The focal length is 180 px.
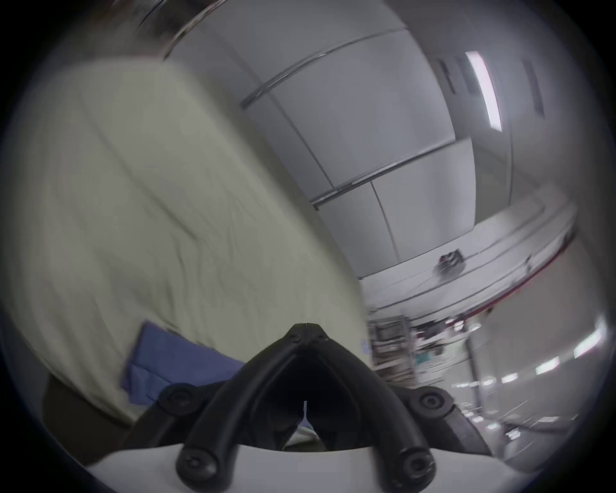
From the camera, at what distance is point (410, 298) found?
233.7 centimetres

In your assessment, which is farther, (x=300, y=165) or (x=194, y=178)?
(x=300, y=165)

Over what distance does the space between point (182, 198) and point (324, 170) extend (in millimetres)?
1234

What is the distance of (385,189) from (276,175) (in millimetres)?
1013

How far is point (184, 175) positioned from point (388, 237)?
5.964ft

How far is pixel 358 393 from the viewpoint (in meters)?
0.054

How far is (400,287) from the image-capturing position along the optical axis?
2502 mm

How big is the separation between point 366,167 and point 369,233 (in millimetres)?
674

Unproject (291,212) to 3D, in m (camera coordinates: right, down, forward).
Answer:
(-0.079, -0.166, 0.855)

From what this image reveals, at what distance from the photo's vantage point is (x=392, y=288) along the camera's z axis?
255.8 cm

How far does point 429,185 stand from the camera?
4.449 feet

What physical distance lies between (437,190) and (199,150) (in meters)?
1.819

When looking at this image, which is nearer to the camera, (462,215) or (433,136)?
(433,136)

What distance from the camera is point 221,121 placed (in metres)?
0.518

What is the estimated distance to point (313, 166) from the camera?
1.354m

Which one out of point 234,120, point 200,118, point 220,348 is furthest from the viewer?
point 234,120

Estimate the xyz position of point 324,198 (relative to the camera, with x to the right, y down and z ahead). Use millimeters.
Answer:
(142, -418, 1523)

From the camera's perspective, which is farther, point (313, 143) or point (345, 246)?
point (345, 246)

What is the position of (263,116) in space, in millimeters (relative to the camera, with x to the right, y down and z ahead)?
(-323, -954, 1077)

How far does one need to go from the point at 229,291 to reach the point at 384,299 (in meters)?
2.612

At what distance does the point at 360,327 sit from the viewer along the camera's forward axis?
1382mm

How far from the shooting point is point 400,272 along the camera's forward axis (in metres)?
2.654

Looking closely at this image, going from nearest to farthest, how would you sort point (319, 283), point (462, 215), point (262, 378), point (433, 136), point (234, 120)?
1. point (262, 378)
2. point (234, 120)
3. point (319, 283)
4. point (433, 136)
5. point (462, 215)
